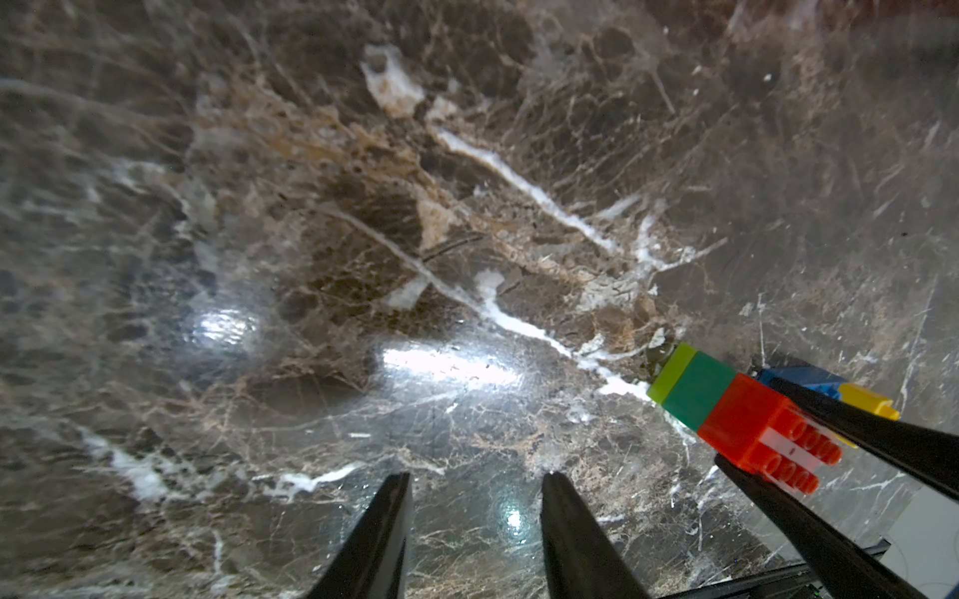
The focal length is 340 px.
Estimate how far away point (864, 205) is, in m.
0.191
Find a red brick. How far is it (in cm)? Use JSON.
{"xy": [747, 420], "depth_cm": 13.8}
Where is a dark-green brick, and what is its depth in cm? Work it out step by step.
Pixel: (698, 394)
Edge pixels: (679, 419), (718, 361)
Size in the image = sqrt((718 - 679)^2 + (419 - 361)^2) = 70 px
Real size: about 3.2 cm
Depth = focal length * real size / size in the image = 340 * 3.2 / 70 = 15.5 cm
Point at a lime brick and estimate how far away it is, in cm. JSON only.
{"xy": [671, 376], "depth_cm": 16.8}
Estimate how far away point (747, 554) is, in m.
0.311
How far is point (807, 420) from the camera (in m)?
0.136
